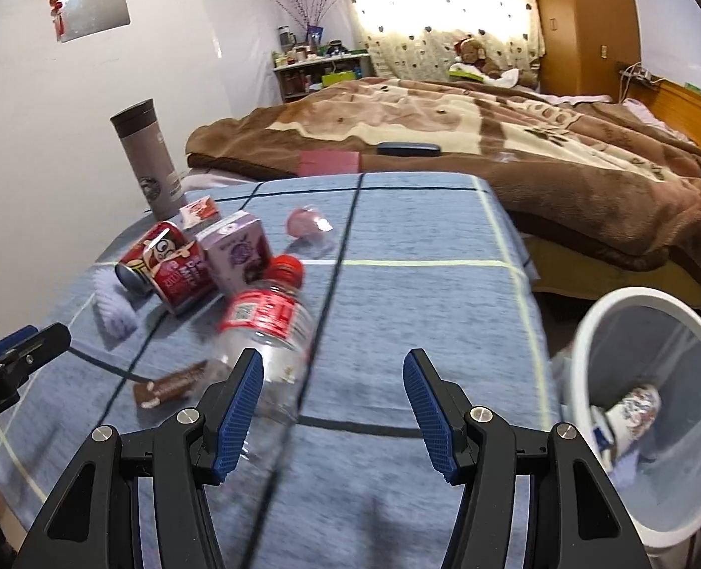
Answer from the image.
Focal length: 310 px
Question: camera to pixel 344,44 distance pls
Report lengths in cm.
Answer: ~194.3 cm.

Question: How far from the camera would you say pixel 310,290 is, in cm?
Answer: ~26.2 cm.

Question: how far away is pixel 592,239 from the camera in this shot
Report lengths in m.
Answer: ~0.452 m.

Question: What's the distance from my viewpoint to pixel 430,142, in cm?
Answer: ~66.8 cm.

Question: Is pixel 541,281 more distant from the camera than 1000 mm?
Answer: No.

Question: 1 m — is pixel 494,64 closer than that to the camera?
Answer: No.

